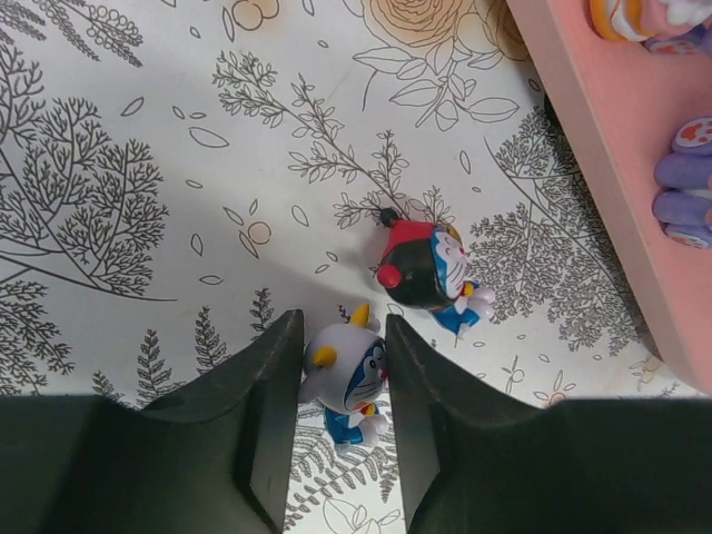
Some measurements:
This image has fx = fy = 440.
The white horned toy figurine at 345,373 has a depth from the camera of 13.0 cm.
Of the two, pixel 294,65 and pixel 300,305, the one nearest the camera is pixel 294,65.
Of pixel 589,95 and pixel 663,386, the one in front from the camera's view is pixel 589,95.
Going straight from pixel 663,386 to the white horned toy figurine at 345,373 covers 20.0 cm.
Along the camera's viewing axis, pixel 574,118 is 14.0 cm out.
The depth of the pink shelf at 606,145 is 13.8 cm.
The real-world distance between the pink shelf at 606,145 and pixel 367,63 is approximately 8.0 cm.
